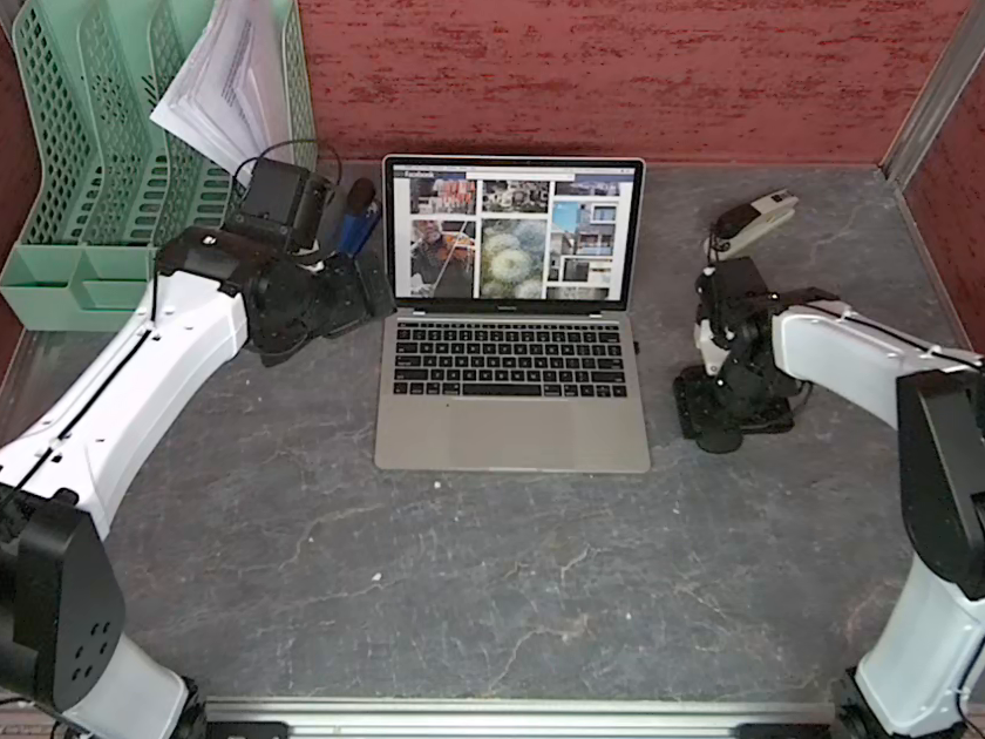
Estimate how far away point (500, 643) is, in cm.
82.8
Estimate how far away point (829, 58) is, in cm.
112.9
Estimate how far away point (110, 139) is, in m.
1.103
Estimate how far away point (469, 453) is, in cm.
94.9
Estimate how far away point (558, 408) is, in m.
0.978
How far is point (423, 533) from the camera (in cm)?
89.3
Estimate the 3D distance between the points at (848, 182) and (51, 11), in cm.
110.2
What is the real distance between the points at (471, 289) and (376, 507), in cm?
28.5
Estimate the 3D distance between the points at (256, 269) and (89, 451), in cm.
16.7
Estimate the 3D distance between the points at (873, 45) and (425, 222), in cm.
63.5
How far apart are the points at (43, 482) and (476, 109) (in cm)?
84.6
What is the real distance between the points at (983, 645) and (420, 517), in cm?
51.5
